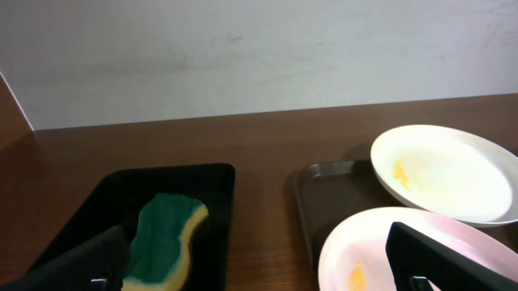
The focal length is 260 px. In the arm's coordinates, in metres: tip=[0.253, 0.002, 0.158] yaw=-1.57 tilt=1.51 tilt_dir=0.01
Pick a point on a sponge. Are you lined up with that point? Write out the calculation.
Sponge: at (173, 213)
Where the gripper would land if lowered straight down: below the picture
Error right in the picture ≈ -0.108 m
Error up in the picture ≈ 0.155 m
Picture right, in the arm's axes = (cos(yaw), sin(yaw)) = (cos(-1.57), sin(-1.57)) = (0.001, -1.000)
Picture up, in the arm's axes = (-sin(yaw), cos(yaw)) = (1.000, 0.001)
Move = error right × picture right + error up × picture up = -0.108 × (0.001, -1.000) + 0.155 × (1.000, 0.001) = (0.155, 0.108) m
Goal = tip + move = (0.253, 0.002) + (0.155, 0.108) = (0.408, 0.110) m
Distance to move = √(0.155² + 0.108²) = 0.189 m
Lined up (within 0.02 m)? 0.189 ≥ 0.02, so no
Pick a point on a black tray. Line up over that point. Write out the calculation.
Black tray: at (110, 208)
Where the gripper would land if lowered straight down: below the picture
Error right in the picture ≈ -0.214 m
Error up in the picture ≈ 0.198 m
Picture right, in the arm's axes = (cos(yaw), sin(yaw)) = (cos(-1.57), sin(-1.57)) = (0.001, -1.000)
Picture up, in the arm's axes = (-sin(yaw), cos(yaw)) = (1.000, 0.001)
Move = error right × picture right + error up × picture up = -0.214 × (0.001, -1.000) + 0.198 × (1.000, 0.001) = (0.198, 0.214) m
Goal = tip + move = (0.253, 0.002) + (0.198, 0.214) = (0.451, 0.216) m
Distance to move = √(0.198² + 0.214²) = 0.292 m
Lined up to begin with (within 0.02 m)? 0.292 ≥ 0.02, so no
